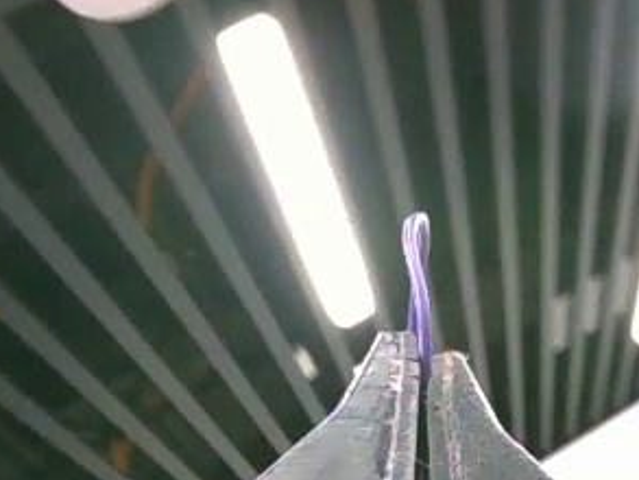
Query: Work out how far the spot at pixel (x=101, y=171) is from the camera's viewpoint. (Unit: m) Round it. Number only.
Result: 1.9
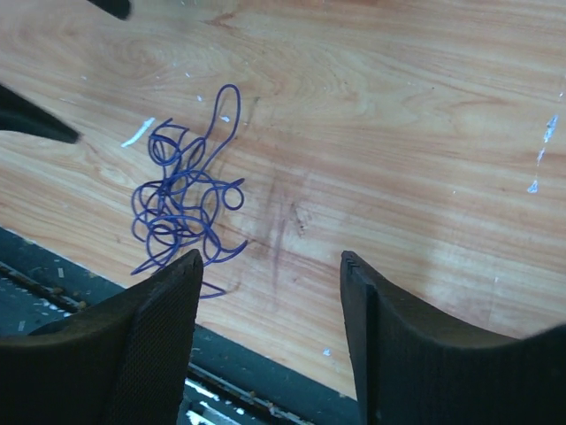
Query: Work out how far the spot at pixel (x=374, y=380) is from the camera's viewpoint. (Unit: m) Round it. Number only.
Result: 0.1
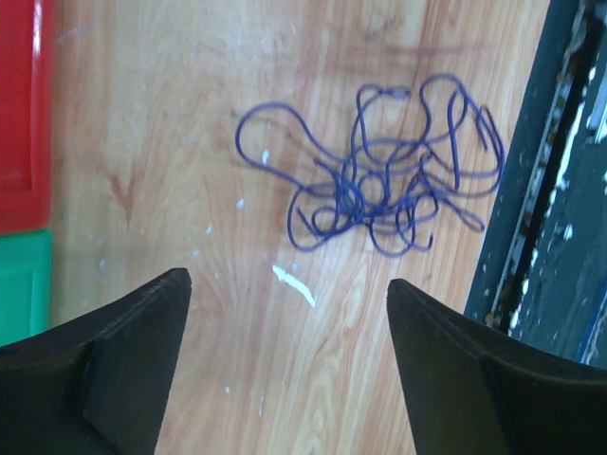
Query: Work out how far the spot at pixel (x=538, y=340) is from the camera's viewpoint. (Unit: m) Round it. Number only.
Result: 0.3
